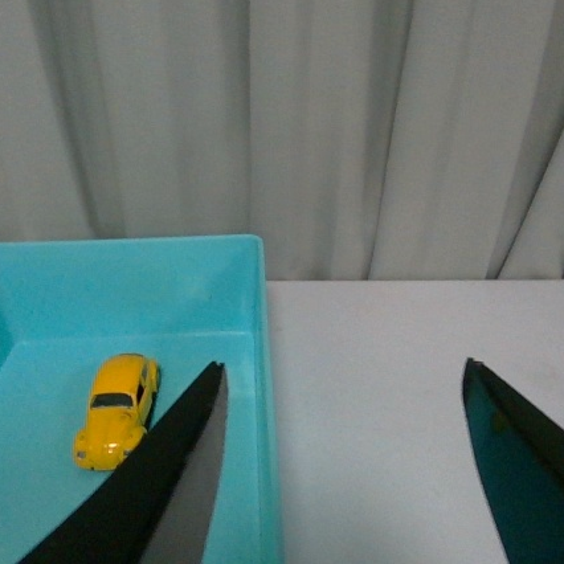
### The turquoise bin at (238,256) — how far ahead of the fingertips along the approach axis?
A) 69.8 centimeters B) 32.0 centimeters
B

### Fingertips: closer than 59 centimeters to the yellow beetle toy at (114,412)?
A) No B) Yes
B

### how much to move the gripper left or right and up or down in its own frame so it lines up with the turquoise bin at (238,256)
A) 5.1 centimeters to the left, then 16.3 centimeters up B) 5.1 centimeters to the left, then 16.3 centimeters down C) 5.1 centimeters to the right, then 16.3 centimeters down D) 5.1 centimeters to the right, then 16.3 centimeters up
B

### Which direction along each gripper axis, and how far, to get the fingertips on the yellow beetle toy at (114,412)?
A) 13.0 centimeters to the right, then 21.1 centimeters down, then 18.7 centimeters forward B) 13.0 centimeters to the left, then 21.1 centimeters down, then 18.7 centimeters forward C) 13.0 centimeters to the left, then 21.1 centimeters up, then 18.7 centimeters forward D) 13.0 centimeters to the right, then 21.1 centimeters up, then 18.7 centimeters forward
B

